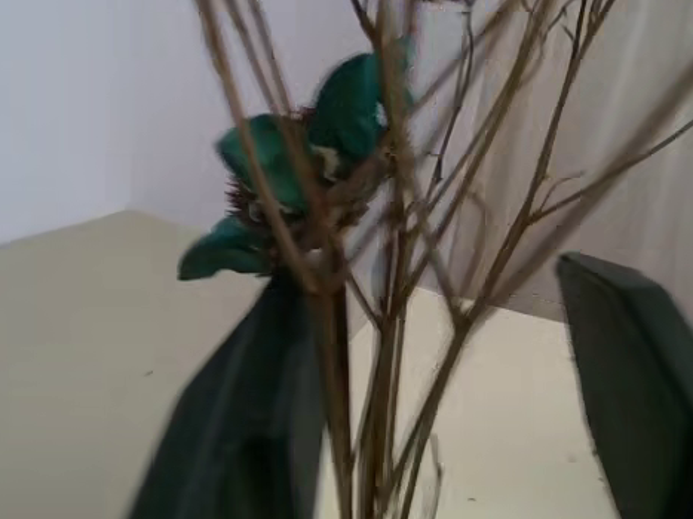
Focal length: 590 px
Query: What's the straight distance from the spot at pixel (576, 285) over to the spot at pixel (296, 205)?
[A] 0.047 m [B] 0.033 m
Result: A
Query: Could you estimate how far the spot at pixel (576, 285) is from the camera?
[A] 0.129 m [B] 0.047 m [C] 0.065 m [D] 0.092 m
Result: D
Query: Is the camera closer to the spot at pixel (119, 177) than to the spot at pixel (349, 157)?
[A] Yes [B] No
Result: B
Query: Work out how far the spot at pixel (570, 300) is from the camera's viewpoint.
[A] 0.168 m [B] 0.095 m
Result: B
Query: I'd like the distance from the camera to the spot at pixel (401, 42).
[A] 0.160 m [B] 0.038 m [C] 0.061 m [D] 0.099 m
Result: D
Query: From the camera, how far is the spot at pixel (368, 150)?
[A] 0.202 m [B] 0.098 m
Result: B
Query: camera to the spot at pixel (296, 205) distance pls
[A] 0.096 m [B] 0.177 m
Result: A
